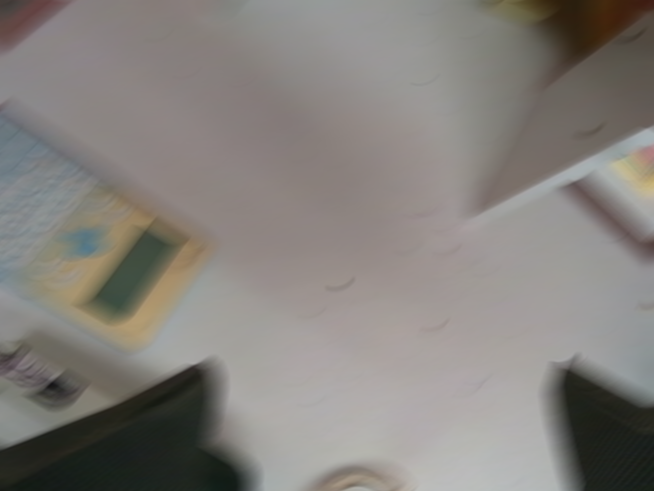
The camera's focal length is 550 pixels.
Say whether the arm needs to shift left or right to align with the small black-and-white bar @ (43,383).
Left
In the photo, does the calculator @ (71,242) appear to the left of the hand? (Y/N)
Y
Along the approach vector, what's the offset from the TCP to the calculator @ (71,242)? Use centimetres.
Around 14.5 cm
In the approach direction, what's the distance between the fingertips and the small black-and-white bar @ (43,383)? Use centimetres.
Around 6.5 cm
